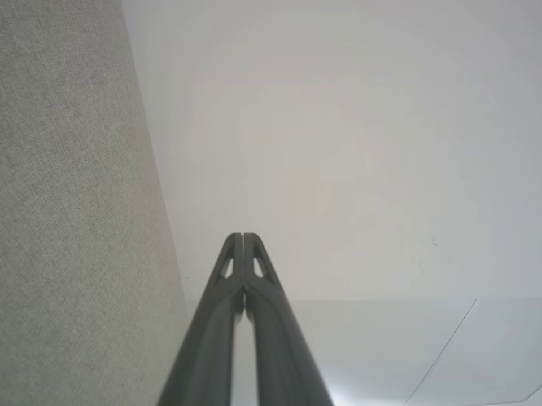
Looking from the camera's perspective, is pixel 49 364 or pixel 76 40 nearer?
pixel 49 364

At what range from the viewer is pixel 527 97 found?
1.456ft

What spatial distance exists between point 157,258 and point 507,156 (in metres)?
0.588

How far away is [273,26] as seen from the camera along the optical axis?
1.336ft

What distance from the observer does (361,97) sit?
0.443m

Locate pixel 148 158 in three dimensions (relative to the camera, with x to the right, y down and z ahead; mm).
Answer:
(-171, -62, 373)

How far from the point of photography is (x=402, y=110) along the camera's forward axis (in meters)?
0.449

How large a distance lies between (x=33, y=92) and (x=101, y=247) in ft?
0.434

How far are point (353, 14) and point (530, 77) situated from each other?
285 millimetres

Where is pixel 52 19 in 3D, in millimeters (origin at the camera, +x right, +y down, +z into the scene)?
(-153, -130, 180)

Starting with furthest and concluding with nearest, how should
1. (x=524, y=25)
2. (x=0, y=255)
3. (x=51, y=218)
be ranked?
(x=524, y=25), (x=51, y=218), (x=0, y=255)

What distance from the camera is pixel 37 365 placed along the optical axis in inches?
5.93

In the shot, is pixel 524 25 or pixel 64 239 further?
pixel 524 25

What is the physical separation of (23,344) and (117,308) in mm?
112

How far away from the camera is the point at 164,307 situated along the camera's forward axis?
0.405 metres

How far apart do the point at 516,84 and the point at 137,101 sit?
0.550 m

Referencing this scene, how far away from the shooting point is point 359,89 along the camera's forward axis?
439mm

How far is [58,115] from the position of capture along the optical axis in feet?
0.596

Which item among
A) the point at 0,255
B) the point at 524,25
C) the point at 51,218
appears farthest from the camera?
the point at 524,25

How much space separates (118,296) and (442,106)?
515 mm

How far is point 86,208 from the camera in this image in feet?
0.696

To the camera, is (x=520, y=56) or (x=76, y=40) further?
(x=520, y=56)

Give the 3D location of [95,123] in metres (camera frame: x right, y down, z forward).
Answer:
(-0.156, -0.071, 0.233)
